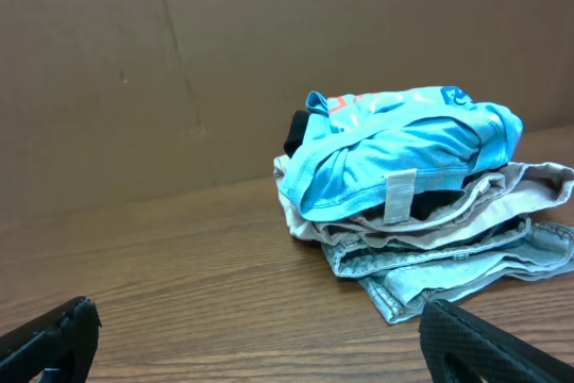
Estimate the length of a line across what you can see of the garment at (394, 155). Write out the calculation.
Real size ~ 20.1 cm
Edges: (291, 159), (512, 151)
Size in the image = sqrt((512 - 291)**2 + (159 - 151)**2) = 221 px
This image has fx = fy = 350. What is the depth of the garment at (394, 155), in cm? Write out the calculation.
Distance from the camera = focal length * real size / size in the image = 350 * 20.1 / 221 = 31.8 cm
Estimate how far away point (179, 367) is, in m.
0.306
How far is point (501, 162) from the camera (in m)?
0.308
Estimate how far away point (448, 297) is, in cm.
29.7
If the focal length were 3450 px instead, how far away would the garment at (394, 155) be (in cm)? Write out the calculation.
Distance from the camera = focal length * real size / size in the image = 3450 * 20.1 / 221 = 313.8 cm
